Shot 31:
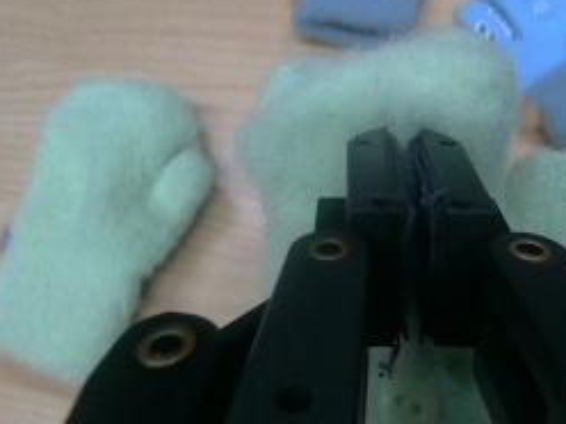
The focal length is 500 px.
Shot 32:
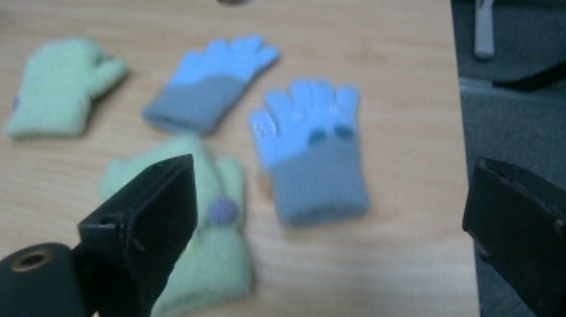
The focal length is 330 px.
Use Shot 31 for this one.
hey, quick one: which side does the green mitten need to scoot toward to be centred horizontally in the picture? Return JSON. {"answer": "right"}
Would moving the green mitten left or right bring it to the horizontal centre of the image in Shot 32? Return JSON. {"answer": "right"}
